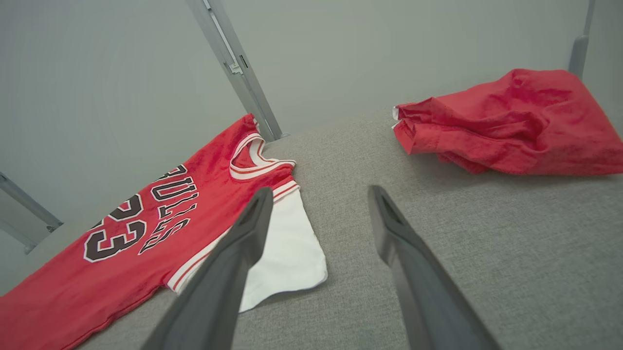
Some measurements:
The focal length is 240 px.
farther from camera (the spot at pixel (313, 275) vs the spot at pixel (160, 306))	The spot at pixel (160, 306).
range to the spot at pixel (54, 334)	229 mm.
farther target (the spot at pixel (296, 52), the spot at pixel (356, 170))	The spot at pixel (296, 52).
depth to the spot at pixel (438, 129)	198 mm.
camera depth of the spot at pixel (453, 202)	204 mm.
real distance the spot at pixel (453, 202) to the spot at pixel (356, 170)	108 mm.
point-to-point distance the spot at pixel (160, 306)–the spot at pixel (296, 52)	651 mm.
